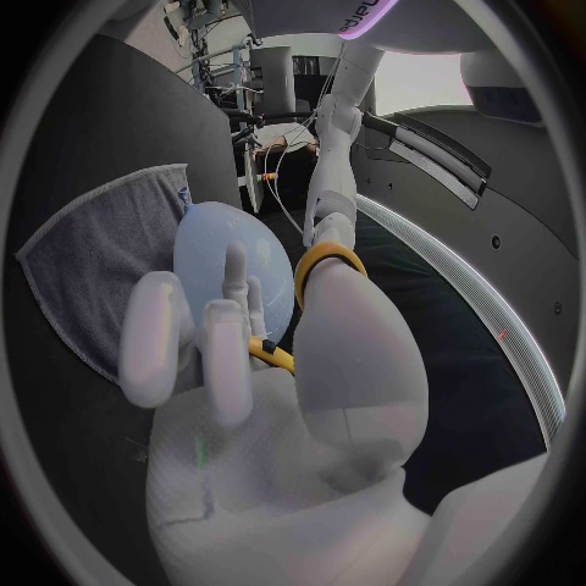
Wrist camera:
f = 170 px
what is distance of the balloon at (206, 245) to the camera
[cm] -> Its depth is about 16.7 centimetres.
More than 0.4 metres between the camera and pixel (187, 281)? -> No
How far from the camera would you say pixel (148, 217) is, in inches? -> It's 6.4 inches away.
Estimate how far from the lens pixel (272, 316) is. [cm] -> It's about 19.5 centimetres away.
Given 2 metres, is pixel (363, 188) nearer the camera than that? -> No
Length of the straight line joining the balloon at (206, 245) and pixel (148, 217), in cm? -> Straight line: 10.3 centimetres.
